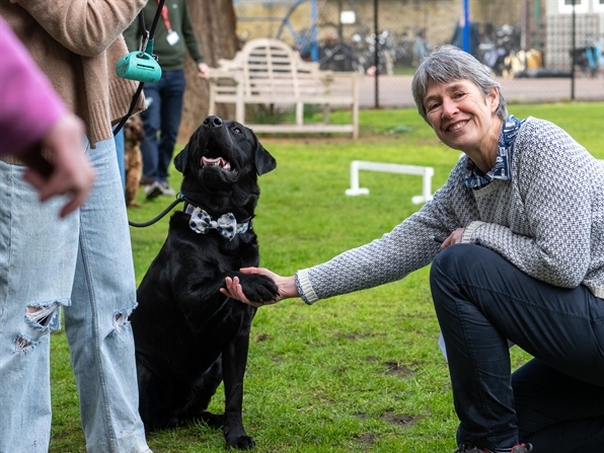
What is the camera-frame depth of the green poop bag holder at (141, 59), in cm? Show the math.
Edge pixels: (115, 68), (161, 68)
Real size across the line of sight ~ 13.8 cm
Size in the image = 161 - 115 = 46 px
Focal length ~ 1000 px
Depth = focal length * real size / size in the image = 1000 * 13.8 / 46 = 300.0 cm
